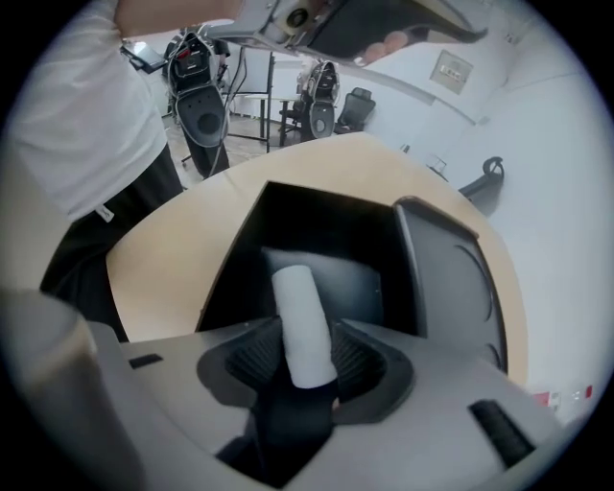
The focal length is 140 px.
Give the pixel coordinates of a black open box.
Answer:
(240, 250)

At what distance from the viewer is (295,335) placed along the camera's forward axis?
0.095 meters

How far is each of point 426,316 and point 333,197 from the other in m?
0.123

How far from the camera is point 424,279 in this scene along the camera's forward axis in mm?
88

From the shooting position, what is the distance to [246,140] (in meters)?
1.850

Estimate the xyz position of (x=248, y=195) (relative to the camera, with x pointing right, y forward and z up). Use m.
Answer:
(-0.087, 0.197, 0.073)

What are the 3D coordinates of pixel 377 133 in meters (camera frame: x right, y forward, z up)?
(1.086, 1.820, 1.751)

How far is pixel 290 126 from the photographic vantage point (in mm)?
2026

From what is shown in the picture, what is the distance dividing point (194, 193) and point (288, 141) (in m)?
2.224

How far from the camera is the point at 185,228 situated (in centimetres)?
14.9

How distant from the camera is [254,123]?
2164mm

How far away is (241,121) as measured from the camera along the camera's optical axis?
7.247ft

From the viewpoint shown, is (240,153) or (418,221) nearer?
(418,221)

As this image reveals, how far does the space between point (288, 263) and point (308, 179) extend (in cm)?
16.5

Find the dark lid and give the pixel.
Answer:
(451,279)

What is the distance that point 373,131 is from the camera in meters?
1.830

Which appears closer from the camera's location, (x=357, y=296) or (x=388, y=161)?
(x=357, y=296)

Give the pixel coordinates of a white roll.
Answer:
(301, 315)

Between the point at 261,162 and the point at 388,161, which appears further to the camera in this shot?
the point at 388,161

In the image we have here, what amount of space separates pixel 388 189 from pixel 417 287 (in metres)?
0.278
